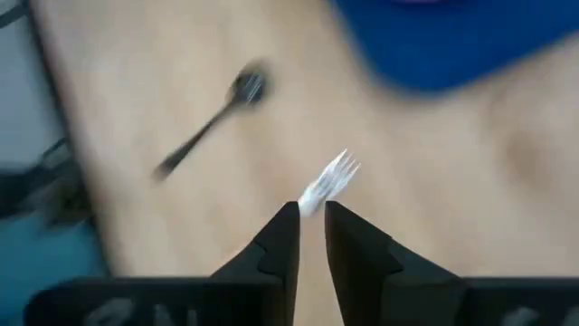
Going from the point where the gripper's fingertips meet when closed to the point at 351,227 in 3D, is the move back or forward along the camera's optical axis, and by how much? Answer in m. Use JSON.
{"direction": "back", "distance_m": 0.029}

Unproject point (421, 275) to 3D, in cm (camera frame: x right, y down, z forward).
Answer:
(2.6, 2.2, 5.7)

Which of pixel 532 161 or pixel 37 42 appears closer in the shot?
pixel 532 161

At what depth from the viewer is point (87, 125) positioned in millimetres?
368

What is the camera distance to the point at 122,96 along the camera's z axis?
14.27 inches

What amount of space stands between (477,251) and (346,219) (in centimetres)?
25.4

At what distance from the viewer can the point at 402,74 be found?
301 mm

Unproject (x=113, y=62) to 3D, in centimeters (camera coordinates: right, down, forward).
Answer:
(-22.3, -12.9, 37.0)

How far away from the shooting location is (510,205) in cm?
27.1

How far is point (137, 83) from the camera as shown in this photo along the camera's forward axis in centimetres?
36.0

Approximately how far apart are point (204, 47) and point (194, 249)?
0.771 feet

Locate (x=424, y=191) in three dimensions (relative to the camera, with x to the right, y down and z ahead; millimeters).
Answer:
(133, 27, 287)

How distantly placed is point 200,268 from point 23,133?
0.984 ft

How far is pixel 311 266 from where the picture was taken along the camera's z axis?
30.0 centimetres

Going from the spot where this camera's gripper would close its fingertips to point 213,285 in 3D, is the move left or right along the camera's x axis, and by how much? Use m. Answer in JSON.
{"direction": "left", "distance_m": 0.019}

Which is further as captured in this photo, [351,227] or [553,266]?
[553,266]

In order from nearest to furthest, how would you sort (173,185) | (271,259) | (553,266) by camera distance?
(271,259) → (553,266) → (173,185)

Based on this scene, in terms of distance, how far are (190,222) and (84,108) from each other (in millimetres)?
207

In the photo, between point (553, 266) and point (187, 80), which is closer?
point (553, 266)

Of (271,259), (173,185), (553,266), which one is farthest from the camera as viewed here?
(173,185)

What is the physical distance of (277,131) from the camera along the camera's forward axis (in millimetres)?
321

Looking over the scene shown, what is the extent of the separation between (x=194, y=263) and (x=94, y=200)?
0.146 metres

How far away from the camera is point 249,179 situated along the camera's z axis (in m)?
0.322

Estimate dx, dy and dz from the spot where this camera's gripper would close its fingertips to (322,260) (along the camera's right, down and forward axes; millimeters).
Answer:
(24, 80, 189)

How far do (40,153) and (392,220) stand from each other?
430mm

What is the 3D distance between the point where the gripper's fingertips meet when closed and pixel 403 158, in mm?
213

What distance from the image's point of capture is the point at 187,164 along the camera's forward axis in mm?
337
